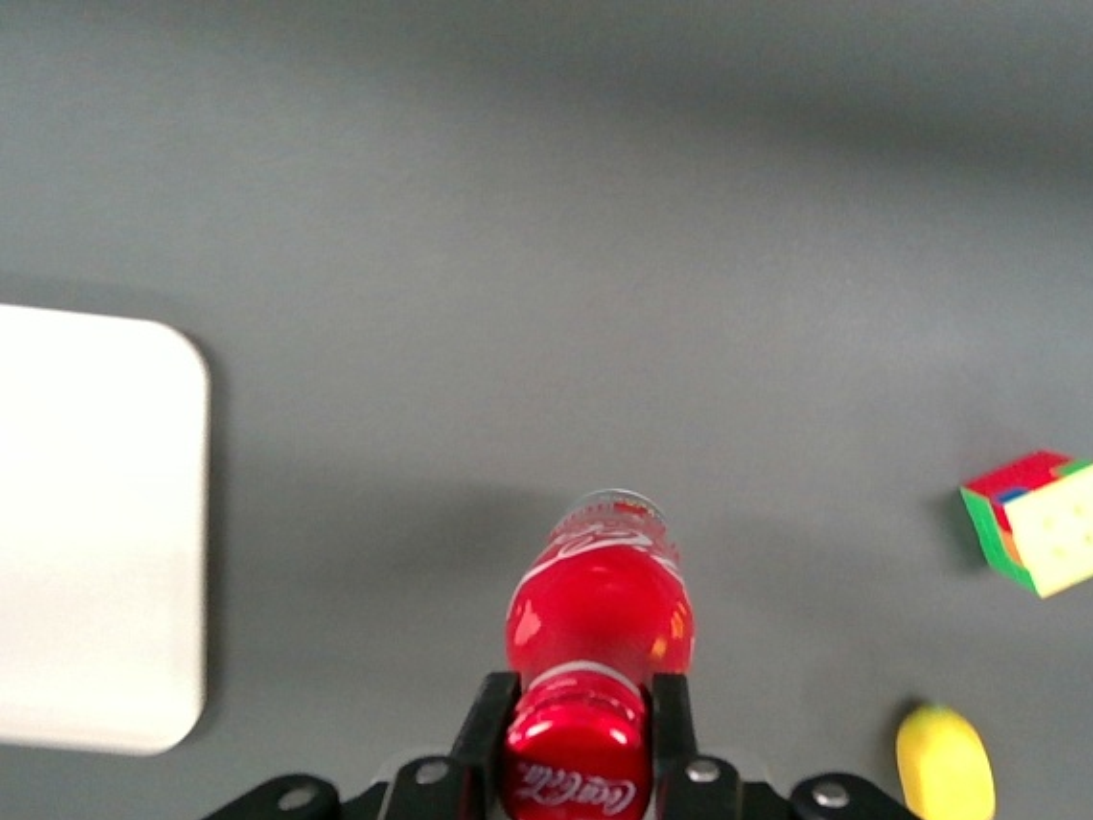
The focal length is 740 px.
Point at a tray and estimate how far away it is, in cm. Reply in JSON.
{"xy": [96, 539], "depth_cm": 41.1}
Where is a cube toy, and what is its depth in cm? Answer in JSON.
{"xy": [1044, 522], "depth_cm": 38.3}
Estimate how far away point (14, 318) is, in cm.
39.1
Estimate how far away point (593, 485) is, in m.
0.418
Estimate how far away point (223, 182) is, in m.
0.386
